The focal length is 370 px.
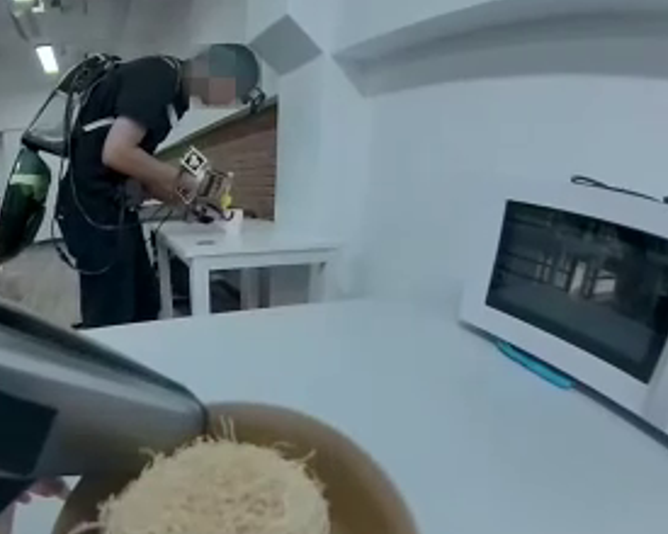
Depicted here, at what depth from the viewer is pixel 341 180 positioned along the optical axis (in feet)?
5.140

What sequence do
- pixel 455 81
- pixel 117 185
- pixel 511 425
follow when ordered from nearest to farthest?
pixel 511 425 < pixel 117 185 < pixel 455 81

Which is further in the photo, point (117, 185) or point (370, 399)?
point (117, 185)

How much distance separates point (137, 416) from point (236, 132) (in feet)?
9.452

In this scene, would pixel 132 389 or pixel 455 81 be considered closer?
pixel 132 389

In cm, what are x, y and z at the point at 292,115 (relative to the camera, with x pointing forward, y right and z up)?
(168.6, -16.2, 68.8)

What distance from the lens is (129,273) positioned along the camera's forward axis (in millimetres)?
1122

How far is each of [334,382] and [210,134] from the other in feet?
10.499

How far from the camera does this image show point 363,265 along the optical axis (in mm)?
1585

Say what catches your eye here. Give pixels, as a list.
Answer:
- bowl [375,496]

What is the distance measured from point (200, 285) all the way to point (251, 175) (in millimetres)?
1580

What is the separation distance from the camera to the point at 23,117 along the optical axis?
3.869 meters

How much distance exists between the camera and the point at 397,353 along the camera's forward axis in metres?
0.501

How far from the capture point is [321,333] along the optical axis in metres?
0.530

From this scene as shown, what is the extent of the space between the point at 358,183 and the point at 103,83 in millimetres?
1011

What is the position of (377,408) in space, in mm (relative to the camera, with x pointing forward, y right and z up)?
(358, 49, -139)

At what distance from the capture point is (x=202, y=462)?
0.079 meters

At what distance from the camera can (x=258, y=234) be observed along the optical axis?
4.827ft
